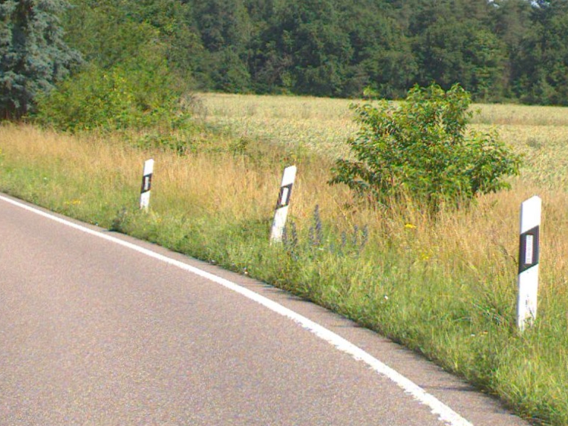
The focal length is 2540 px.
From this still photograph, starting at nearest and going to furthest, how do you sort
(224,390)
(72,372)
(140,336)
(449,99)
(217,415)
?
1. (217,415)
2. (224,390)
3. (72,372)
4. (140,336)
5. (449,99)

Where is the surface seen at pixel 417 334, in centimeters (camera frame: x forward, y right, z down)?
(1643, 86, 78)

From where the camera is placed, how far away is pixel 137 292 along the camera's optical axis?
2077 centimetres

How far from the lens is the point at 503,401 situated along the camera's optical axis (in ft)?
42.8

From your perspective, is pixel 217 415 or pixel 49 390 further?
pixel 49 390

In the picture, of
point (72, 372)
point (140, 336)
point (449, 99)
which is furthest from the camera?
point (449, 99)

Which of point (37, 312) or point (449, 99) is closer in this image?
point (37, 312)

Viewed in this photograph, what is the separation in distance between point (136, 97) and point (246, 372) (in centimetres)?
5631

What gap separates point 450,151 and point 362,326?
462 inches

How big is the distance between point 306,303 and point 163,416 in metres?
7.16

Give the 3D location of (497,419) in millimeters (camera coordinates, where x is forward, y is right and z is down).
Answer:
(12351, 1033, 998)

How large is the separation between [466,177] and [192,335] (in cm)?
1216

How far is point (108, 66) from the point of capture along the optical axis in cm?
7975

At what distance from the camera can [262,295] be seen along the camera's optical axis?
67.7 ft

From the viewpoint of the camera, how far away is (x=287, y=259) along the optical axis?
23.4 metres

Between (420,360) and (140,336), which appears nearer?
(420,360)

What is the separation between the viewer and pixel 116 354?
15.7 meters

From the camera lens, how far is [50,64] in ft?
256

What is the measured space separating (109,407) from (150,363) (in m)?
2.32

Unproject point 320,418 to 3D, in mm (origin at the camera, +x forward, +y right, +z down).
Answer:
(12563, 179, 1002)

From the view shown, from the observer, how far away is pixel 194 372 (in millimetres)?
14617

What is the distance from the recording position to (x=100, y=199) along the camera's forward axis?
39502mm

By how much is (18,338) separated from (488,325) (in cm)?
330
